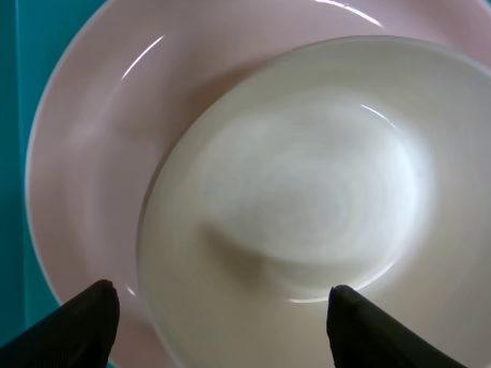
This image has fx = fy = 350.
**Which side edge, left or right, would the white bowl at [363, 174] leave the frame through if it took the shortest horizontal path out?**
right

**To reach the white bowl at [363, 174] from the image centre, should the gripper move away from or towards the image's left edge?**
away from

